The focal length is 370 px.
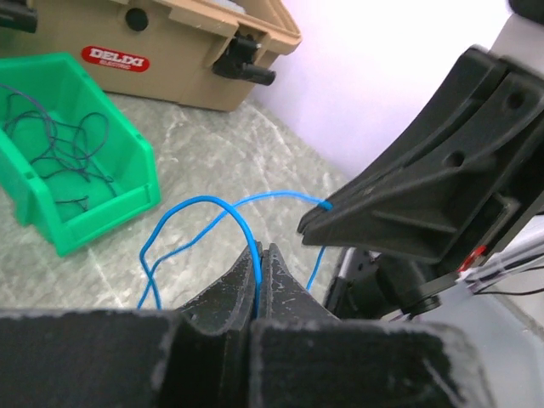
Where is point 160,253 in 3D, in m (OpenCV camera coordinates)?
(-0.124, 0.055, 0.410)

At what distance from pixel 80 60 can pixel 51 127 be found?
8.6cm

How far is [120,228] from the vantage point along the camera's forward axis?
0.403 meters

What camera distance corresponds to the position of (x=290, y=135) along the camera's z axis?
0.693m

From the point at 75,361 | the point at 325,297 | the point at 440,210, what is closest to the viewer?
the point at 75,361

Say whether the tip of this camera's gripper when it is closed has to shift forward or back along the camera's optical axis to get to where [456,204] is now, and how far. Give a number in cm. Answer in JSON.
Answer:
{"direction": "forward", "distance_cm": 3.6}

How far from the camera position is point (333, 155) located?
2.459 ft

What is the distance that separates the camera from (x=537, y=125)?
0.150m

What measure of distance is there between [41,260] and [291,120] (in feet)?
1.725

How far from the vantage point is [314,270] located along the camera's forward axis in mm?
523

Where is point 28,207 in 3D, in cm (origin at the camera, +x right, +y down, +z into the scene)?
(-21.4, 0.3, 32.5)

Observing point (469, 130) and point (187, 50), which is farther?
point (187, 50)

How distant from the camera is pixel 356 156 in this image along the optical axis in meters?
0.730

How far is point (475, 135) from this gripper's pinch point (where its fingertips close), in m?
0.106

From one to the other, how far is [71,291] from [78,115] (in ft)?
0.644

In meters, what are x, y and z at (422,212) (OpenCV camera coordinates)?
(0.077, 0.005, 0.187)

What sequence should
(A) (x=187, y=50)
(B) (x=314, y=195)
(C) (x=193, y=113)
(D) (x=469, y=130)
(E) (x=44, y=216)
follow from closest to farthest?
(D) (x=469, y=130) < (E) (x=44, y=216) < (A) (x=187, y=50) < (C) (x=193, y=113) < (B) (x=314, y=195)

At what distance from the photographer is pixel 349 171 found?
0.752 meters

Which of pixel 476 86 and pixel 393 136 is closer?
pixel 476 86

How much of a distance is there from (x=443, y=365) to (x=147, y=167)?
1.270 ft

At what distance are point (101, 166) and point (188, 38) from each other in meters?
0.186

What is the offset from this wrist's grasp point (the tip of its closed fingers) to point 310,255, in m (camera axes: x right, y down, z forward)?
(0.061, 0.058, 0.394)

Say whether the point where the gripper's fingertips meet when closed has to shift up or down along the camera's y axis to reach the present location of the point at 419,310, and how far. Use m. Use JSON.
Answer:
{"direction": "down", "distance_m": 0.110}

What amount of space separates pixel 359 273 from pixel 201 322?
514mm

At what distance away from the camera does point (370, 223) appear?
18.6 centimetres

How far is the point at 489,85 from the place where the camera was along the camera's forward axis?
0.167m

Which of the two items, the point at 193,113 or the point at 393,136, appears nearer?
the point at 193,113
